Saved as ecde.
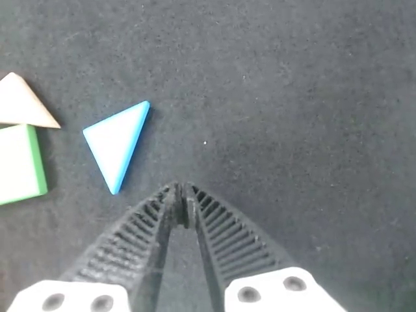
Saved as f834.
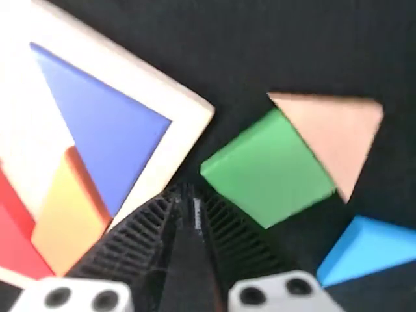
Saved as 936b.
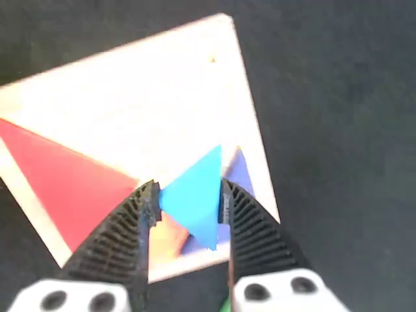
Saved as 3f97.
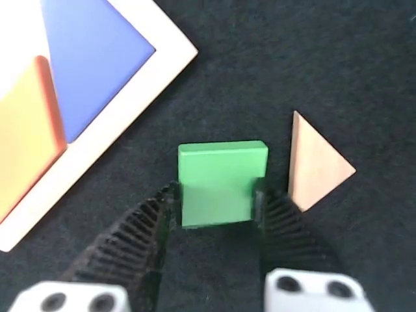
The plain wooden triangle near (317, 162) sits 13 cm from the camera.
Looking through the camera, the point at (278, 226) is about 10 cm away.
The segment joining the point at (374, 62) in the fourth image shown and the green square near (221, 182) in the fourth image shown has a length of 8 cm.
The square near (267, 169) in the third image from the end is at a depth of 11 cm.
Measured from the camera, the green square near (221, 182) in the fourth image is 13 cm away.
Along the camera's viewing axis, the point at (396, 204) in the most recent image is 14 cm out.
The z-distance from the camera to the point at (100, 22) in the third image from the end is 9 cm.
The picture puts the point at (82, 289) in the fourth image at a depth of 7 cm.
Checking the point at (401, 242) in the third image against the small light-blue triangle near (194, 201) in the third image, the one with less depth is the small light-blue triangle near (194, 201) in the third image.
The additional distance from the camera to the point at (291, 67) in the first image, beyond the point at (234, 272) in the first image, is 7 cm.
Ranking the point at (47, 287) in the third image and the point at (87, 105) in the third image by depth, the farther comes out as the point at (87, 105) in the third image.
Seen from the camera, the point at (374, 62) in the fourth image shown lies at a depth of 12 cm.
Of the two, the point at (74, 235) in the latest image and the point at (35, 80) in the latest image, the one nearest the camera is the point at (35, 80) in the latest image.
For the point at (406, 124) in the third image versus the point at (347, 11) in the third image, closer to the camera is the point at (347, 11) in the third image.
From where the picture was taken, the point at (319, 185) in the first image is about 15 cm away.
